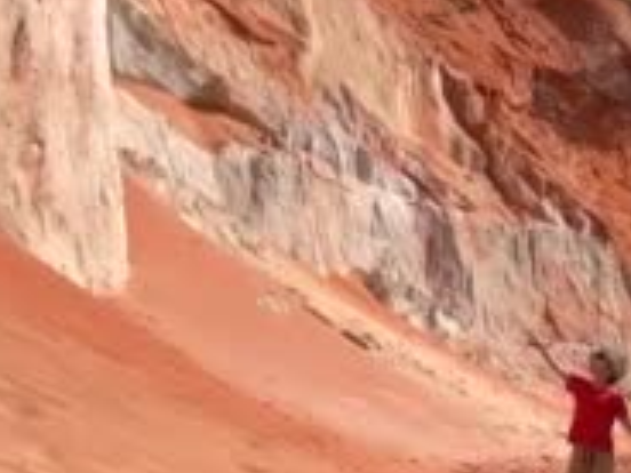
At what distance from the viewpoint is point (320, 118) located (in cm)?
3263

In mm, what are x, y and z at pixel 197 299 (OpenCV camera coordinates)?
(-1295, 708, 20857)

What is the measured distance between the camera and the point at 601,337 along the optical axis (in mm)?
40444

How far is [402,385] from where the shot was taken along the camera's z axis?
23356 mm

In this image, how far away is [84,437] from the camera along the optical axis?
10.1 meters

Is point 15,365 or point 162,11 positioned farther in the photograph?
point 162,11

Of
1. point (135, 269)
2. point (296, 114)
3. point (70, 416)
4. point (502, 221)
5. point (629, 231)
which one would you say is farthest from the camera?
point (629, 231)

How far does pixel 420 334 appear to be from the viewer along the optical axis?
1199 inches

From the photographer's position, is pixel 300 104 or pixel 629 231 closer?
pixel 300 104

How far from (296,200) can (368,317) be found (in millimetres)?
2656

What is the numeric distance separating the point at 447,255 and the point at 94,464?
83.4 ft

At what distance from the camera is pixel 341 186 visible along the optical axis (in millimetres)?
31466

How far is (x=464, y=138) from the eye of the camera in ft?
134

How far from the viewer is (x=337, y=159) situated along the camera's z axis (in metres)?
32.4

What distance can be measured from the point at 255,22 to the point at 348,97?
275 cm

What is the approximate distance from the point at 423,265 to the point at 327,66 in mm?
4142

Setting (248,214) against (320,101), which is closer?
(248,214)

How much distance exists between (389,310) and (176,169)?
5.63 meters

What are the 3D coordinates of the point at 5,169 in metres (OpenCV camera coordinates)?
(-2.77, -0.60, 17.24)

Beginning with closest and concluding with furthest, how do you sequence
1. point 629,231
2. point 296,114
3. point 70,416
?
point 70,416 < point 296,114 < point 629,231

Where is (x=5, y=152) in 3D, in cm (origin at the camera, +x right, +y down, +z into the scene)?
(-278, -76, 1731)

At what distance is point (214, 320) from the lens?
2038cm

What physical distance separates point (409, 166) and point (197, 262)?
44.4 ft
